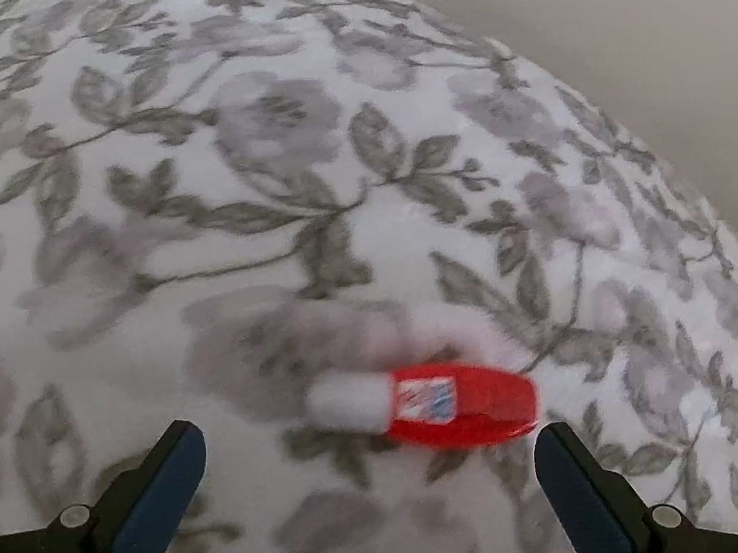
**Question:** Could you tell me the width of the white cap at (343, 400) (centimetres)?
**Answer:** Approx. 1.8 cm

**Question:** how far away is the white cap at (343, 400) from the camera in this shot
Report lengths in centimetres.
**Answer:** Approx. 12.5 cm

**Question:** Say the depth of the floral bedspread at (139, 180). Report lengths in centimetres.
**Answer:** Approx. 15.3 cm

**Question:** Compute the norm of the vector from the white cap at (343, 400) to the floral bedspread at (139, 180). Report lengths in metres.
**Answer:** Approx. 0.119 m

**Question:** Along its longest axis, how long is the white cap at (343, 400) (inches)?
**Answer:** Approx. 1.0 in

